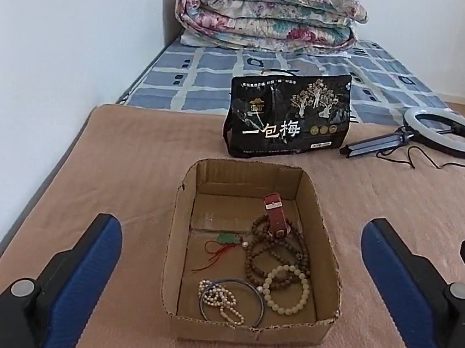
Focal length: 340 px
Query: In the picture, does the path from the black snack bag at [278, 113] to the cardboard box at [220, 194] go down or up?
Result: down
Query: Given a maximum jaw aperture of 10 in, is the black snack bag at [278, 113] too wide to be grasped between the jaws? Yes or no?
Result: No.
